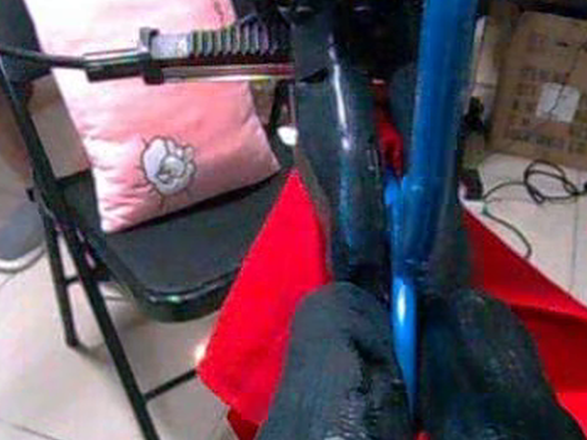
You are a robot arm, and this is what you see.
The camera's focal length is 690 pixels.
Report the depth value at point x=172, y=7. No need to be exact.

roughly 91 cm

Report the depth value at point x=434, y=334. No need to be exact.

roughly 8 cm

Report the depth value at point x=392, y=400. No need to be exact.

roughly 6 cm

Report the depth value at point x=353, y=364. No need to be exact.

roughly 7 cm

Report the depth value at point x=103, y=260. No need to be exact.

roughly 93 cm

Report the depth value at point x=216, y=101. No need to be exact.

roughly 94 cm

